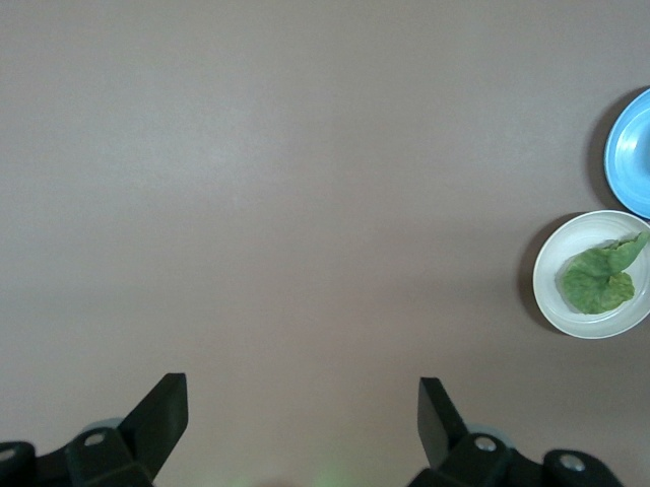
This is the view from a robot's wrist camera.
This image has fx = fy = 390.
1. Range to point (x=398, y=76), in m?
Somewhere near 0.567m.
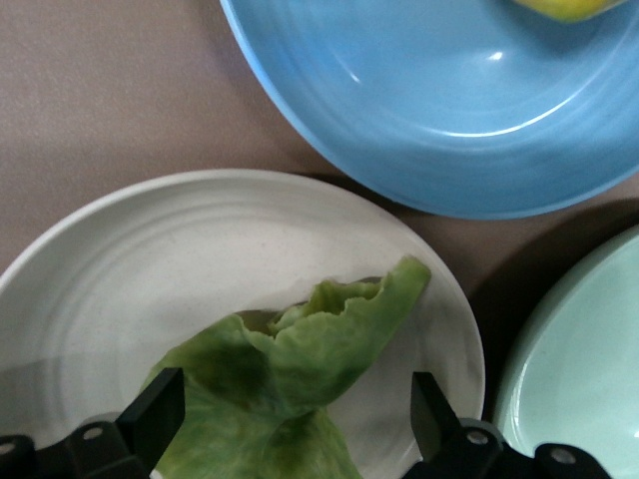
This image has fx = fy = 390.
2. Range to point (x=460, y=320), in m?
Somewhere near 0.147m.
